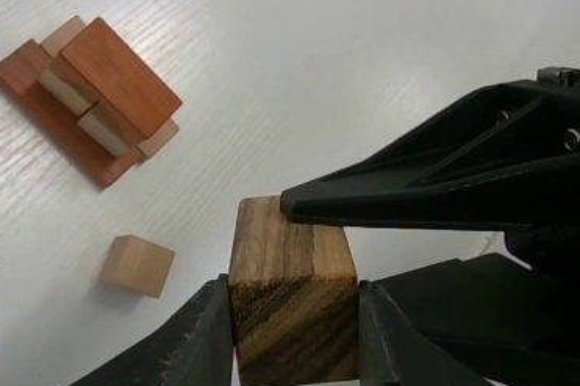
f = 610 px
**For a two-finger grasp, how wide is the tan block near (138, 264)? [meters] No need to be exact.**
approximately 0.04 m

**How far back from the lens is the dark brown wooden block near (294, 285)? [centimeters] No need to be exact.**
approximately 14 cm

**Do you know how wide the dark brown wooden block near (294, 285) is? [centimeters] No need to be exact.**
approximately 3 cm

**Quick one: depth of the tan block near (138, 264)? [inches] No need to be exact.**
approximately 14 in

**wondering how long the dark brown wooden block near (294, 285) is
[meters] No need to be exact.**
approximately 0.04 m

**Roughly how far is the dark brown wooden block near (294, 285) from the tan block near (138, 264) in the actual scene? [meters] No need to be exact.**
approximately 0.24 m

